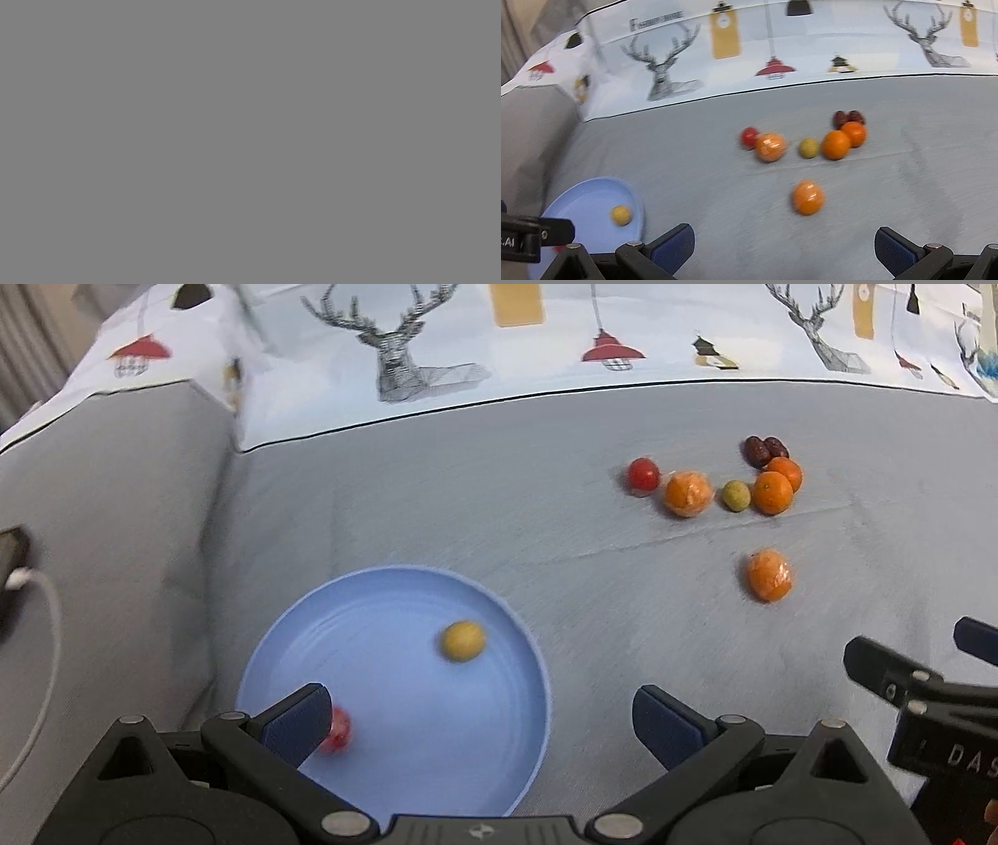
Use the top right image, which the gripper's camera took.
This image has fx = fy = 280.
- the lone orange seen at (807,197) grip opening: 4 cm
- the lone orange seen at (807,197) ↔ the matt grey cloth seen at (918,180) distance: 15 cm
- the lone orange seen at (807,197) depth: 30 cm
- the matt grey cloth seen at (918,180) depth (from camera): 32 cm
